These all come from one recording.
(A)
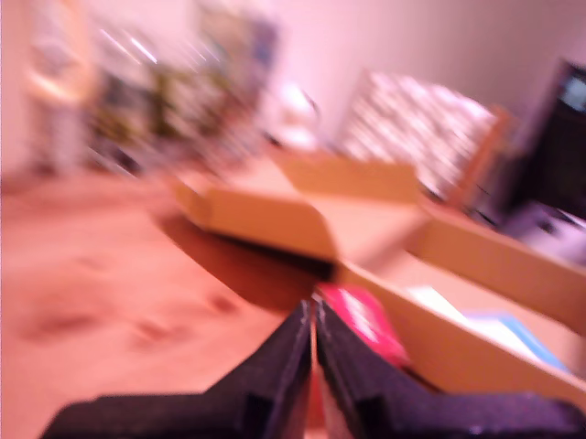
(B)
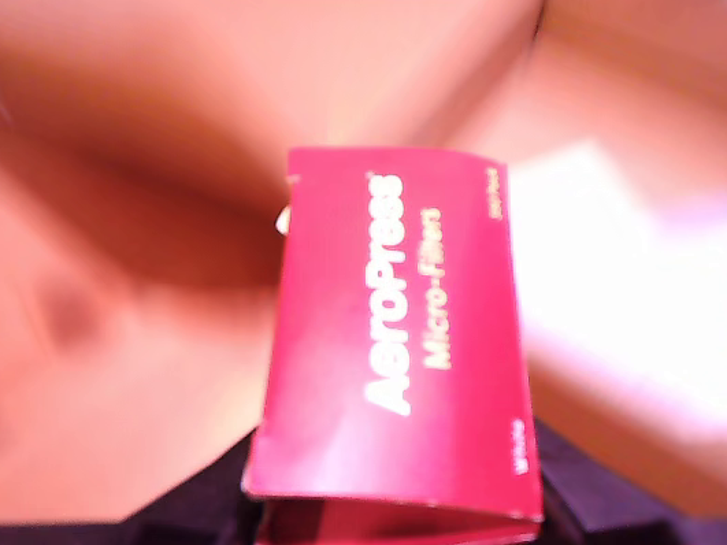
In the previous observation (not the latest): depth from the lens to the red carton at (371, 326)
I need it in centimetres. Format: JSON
{"answer_cm": 30.1}
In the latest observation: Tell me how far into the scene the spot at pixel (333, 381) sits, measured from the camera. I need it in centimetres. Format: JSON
{"answer_cm": 8.1}
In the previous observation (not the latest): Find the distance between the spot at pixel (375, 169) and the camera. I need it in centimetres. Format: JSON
{"answer_cm": 54.6}
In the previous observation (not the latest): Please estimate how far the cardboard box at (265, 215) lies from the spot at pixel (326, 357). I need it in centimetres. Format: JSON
{"answer_cm": 31.7}
